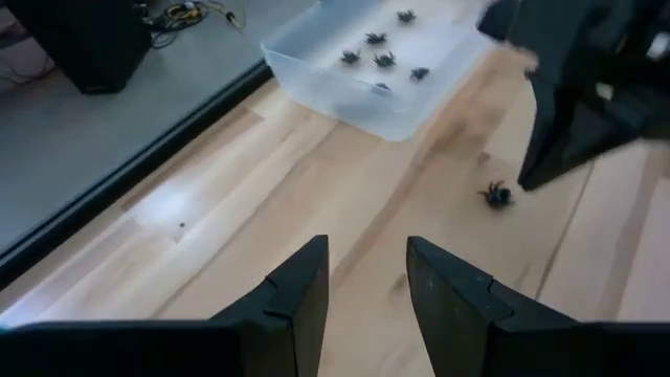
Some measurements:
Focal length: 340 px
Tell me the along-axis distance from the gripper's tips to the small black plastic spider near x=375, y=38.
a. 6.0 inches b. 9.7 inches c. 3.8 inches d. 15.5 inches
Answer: d
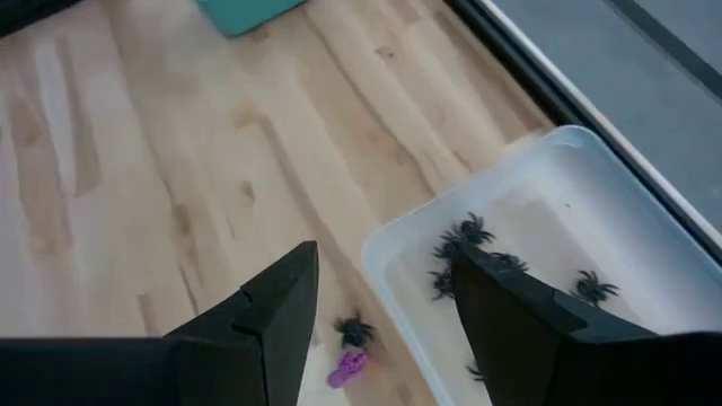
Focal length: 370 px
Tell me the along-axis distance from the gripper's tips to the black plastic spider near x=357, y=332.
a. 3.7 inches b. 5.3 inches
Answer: b
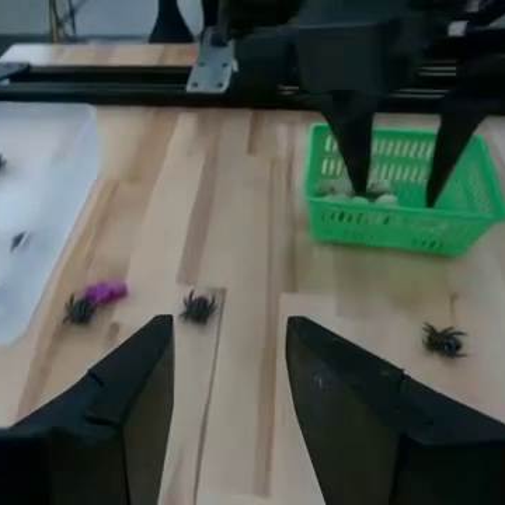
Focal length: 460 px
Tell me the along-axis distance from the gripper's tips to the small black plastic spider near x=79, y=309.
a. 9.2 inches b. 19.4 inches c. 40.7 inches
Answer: a
